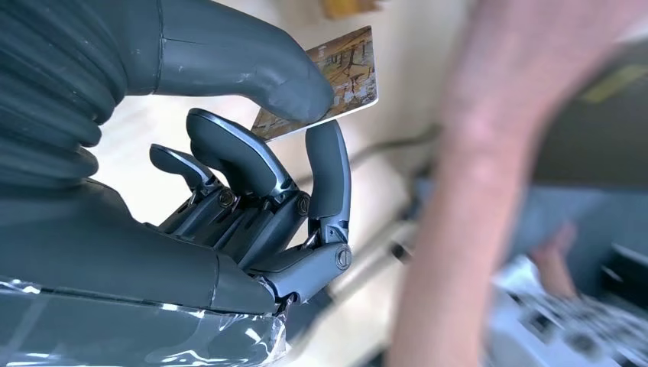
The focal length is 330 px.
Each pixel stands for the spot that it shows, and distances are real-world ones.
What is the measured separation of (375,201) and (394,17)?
0.175m

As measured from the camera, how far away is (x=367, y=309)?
389mm

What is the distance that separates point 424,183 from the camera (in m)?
0.360

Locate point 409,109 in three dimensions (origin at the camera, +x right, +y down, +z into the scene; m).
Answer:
(0.085, -0.077, 0.325)

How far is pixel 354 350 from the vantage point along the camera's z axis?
40.1 centimetres

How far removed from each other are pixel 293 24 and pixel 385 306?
323mm

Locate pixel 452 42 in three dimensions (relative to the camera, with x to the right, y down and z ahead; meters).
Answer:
(0.126, -0.141, 0.318)

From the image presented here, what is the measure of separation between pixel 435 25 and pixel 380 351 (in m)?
0.380

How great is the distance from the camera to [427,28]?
1.001 ft

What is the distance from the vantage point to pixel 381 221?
14.01 inches

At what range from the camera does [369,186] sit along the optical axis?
1.102 feet

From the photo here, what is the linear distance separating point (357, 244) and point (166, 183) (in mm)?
196

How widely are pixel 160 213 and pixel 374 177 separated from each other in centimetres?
20.1

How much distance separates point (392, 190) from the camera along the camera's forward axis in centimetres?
34.8

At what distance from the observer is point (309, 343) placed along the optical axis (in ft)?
1.167

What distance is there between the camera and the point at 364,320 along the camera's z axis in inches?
15.43

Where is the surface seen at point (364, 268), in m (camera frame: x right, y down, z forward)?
(0.047, 0.091, 0.369)

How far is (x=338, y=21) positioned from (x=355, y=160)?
124mm
